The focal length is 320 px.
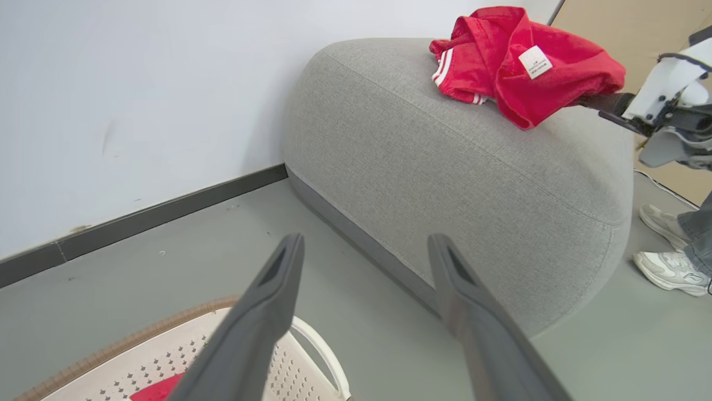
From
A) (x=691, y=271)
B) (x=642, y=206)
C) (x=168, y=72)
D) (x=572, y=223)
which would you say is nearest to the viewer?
(x=572, y=223)

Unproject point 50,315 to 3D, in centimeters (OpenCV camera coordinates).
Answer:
(-42.4, 16.1, 43.8)

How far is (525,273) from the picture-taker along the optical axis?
0.388 metres

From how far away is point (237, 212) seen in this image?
2.183 ft

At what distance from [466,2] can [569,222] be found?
0.775 meters

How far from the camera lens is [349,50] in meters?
0.518

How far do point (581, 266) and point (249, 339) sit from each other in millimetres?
415

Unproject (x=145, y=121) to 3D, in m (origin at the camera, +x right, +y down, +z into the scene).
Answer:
(-0.302, -0.113, 0.462)

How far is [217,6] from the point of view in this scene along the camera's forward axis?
1.409 ft

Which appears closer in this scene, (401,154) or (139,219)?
(401,154)

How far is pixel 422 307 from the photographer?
0.604 meters

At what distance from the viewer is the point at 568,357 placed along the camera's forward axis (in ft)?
2.006

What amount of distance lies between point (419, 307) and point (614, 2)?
66.13 inches

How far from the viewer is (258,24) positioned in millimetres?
487

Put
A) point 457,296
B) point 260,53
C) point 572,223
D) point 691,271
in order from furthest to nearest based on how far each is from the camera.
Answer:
1. point 691,271
2. point 260,53
3. point 572,223
4. point 457,296

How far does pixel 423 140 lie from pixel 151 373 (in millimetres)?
419

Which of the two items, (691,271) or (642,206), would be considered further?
(642,206)

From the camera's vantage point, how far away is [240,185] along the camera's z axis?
69.5 centimetres

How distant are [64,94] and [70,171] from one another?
0.369 feet

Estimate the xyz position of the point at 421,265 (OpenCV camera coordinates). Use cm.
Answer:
(10.4, 10.5, 49.9)

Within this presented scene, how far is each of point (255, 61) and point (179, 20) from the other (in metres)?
0.134

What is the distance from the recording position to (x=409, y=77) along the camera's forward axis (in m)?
0.458

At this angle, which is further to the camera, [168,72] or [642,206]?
[642,206]
